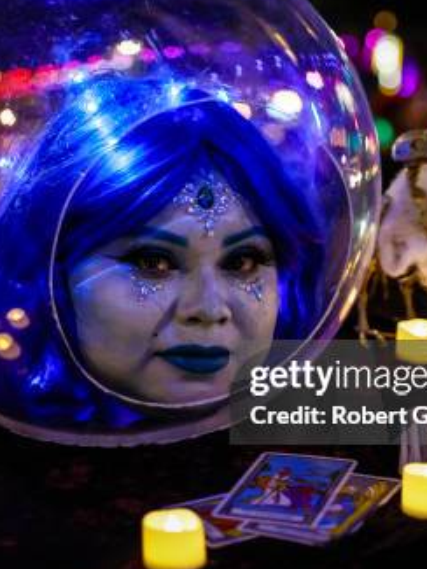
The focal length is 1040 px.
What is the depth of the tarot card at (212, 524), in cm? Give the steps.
Edges: (172, 506), (258, 536)
Physical size ≈ 17.6 cm
Size in the image = √((258 - 172)² + (536 - 506)²) = 91 px
Distance = focal length × physical size / size in the image = 1040 × 17.6 / 91 = 201.1 cm
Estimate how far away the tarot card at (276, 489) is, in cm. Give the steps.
Edges: (215, 515), (355, 462)
Physical size ≈ 31.2 cm
Size in the image = √((355 - 215)² + (515 - 462)²) = 150 px
Distance = focal length × physical size / size in the image = 1040 × 31.2 / 150 = 216.3 cm
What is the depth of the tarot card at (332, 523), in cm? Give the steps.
Edges: (266, 537), (398, 479)
Physical size ≈ 28.4 cm
Size in the image = √((398 - 266)² + (537 - 479)²) = 144 px
Distance = focal length × physical size / size in the image = 1040 × 28.4 / 144 = 205.1 cm
